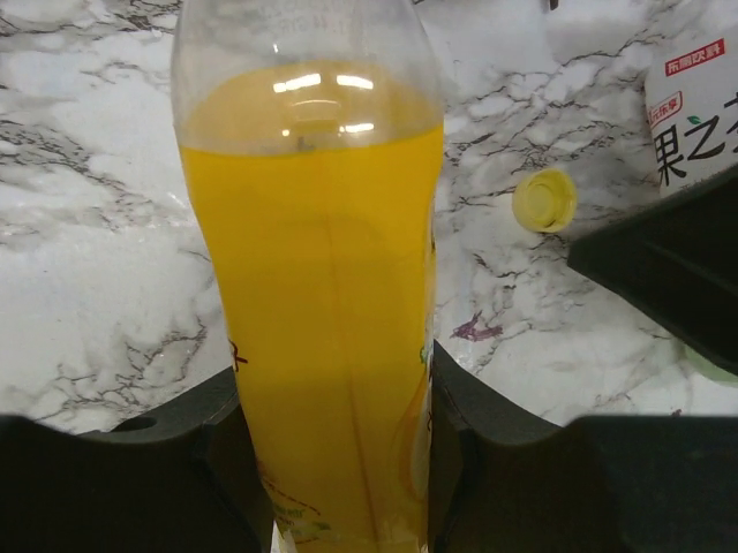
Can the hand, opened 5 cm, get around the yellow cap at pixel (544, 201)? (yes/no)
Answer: Yes
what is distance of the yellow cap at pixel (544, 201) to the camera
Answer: Roughly 22.7 cm
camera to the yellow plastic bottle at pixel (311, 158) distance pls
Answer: Roughly 6.8 cm
